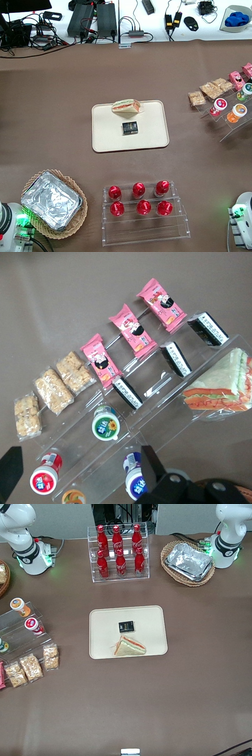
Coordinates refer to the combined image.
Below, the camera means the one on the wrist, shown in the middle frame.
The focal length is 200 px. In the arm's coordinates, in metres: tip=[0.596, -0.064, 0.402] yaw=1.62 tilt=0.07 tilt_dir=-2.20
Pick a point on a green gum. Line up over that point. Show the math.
Green gum: pixel (105, 422)
Where the gripper would land: (101, 385)
Gap right in the image ~ 0.012 m
Gap up in the image ~ -0.056 m
Image right, in the arm's axes = (cos(yaw), sin(yaw)) = (cos(1.62), sin(1.62)) = (-0.049, 0.999)
Image up, in the arm's axes = (-sin(yaw), cos(yaw)) = (-0.999, -0.049)
Move = gap right * image right + gap up * image up = 0.012 * (-0.049, 0.999) + (-0.056) * (-0.999, -0.049) = (0.055, 0.015) m
Goal = tip + move = (0.596, -0.064) + (0.055, 0.015) = (0.651, -0.049) m
Length of the move = sqrt(0.055**2 + 0.015**2) = 0.057 m
Lined up to begin with (within 0.02 m)? 0.057 >= 0.02, so no
